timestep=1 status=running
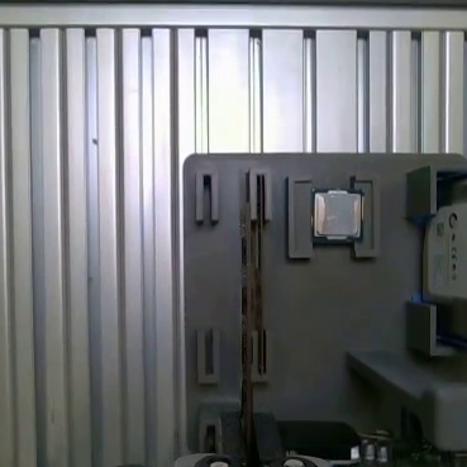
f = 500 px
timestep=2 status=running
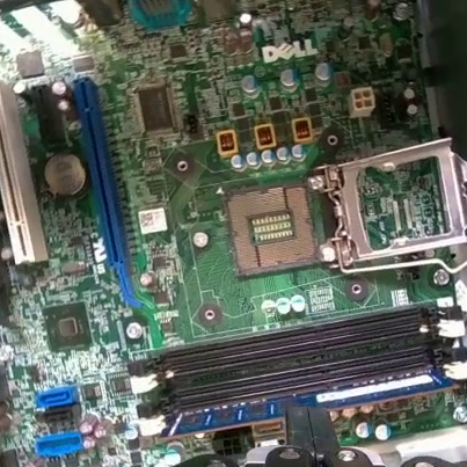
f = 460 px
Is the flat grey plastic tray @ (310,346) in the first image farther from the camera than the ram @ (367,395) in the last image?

yep

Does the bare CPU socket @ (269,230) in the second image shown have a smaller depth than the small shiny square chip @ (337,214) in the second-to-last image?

yep

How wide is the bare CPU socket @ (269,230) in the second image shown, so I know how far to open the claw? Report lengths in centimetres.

4.0 cm

